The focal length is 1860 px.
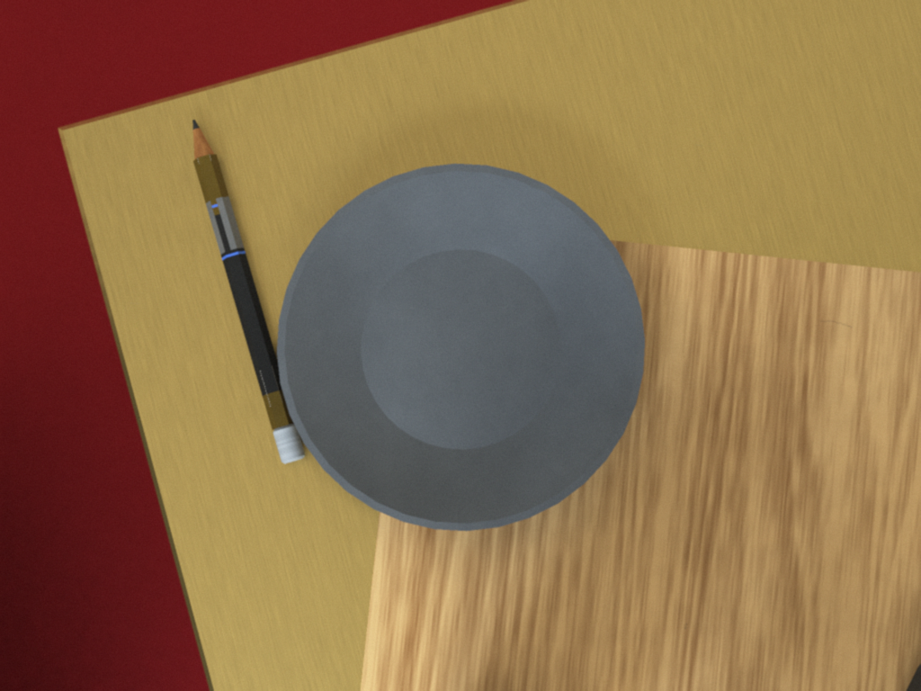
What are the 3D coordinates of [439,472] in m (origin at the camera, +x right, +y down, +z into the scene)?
(-0.008, 0.051, 0.741)

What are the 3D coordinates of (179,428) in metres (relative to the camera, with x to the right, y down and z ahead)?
(-0.114, 0.034, 0.752)

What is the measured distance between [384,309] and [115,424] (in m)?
0.867

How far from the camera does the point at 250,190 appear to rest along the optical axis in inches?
29.84

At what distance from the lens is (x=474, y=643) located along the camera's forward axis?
74.6cm

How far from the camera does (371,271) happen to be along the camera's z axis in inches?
29.42

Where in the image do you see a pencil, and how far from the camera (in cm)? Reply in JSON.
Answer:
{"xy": [245, 297], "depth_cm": 74.6}

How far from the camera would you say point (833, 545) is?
2.453ft

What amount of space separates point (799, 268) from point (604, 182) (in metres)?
0.086

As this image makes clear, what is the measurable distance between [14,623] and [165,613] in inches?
4.99

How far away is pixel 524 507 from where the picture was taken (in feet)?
2.385

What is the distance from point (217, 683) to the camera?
0.746 m

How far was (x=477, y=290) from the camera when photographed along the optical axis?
0.751 m

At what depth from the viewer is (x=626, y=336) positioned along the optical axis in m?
0.733

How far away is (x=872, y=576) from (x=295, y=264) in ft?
0.869
